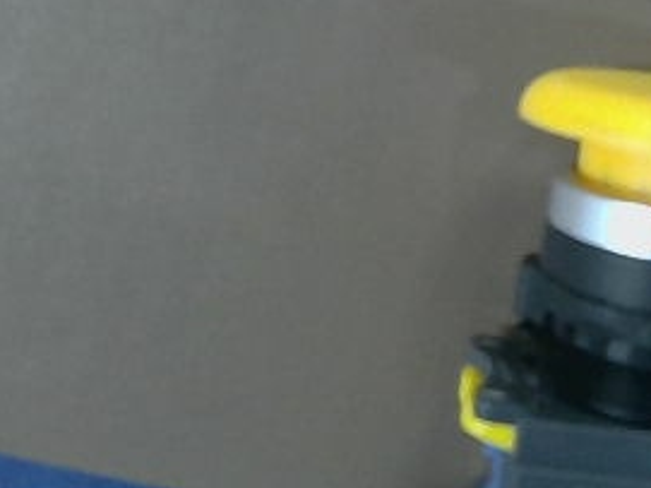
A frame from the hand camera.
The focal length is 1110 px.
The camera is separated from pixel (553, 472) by 12.5 cm.
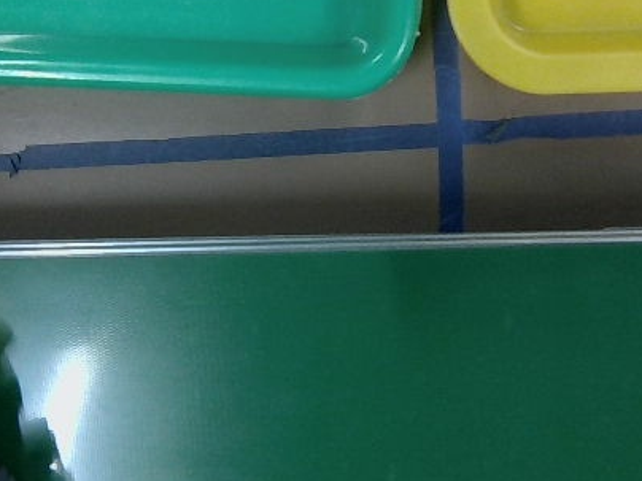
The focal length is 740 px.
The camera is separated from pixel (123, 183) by 30.7 cm.
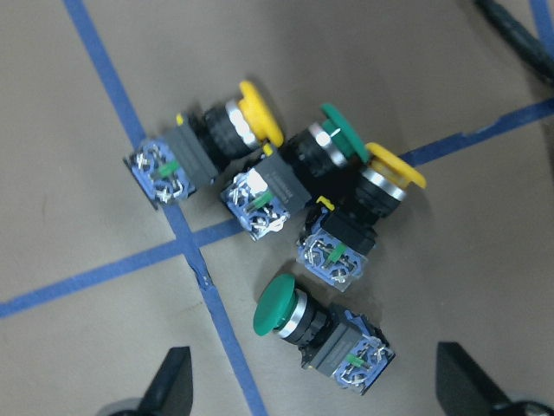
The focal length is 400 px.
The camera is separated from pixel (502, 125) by 23.3 cm.
